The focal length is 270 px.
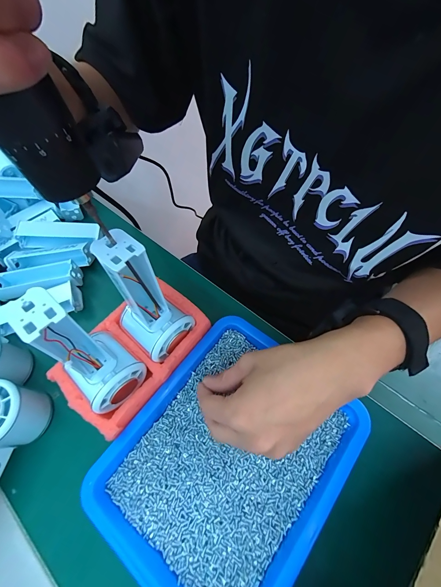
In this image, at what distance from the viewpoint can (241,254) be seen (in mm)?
386

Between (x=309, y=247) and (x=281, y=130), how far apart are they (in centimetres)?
12.7

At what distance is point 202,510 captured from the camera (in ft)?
0.76

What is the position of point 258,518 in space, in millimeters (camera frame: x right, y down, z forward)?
(32, 190, 226)

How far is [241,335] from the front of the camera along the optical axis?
0.29 meters

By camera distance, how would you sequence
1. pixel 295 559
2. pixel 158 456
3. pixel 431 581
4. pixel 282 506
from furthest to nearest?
pixel 158 456
pixel 282 506
pixel 295 559
pixel 431 581

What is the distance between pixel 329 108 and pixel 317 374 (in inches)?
7.62

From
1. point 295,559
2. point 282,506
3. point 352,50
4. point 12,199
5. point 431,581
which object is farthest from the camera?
point 12,199

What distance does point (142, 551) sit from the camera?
0.22 m

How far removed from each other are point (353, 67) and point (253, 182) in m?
0.14

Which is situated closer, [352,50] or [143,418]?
[352,50]

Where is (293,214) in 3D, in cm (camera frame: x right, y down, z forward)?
(8.2, -8.9, 30.2)

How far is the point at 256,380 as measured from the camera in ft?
0.63

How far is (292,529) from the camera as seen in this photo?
0.22 meters

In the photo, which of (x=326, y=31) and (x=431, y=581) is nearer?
(x=431, y=581)

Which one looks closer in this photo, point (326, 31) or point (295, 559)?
point (326, 31)

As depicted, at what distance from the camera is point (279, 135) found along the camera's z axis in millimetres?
241

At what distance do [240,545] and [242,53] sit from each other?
0.39 meters

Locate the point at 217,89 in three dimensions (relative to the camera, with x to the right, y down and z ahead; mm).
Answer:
(-3, -182, 239)

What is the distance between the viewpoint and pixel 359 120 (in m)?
0.19

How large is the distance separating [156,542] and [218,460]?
78 mm

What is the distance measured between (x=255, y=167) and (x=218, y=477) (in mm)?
304

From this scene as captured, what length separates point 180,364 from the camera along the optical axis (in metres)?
0.27
